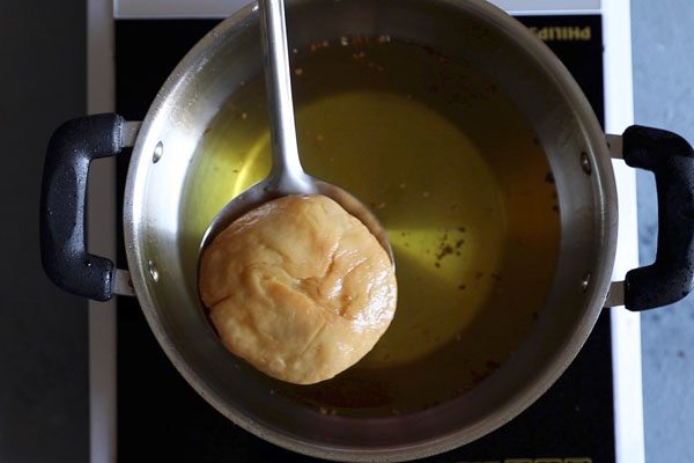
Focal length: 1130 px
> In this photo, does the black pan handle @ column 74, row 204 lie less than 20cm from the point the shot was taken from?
No
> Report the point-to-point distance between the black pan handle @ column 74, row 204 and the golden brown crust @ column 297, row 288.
11.7cm
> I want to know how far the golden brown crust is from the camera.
56.7cm
